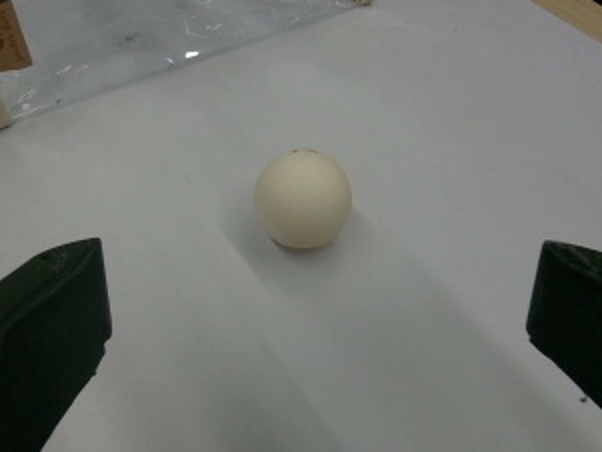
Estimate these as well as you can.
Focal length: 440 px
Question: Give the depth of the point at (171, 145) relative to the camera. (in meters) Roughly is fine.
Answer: 0.21 meters.

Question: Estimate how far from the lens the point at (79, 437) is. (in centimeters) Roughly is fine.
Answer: 14 centimeters.

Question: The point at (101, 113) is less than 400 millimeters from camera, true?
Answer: Yes.

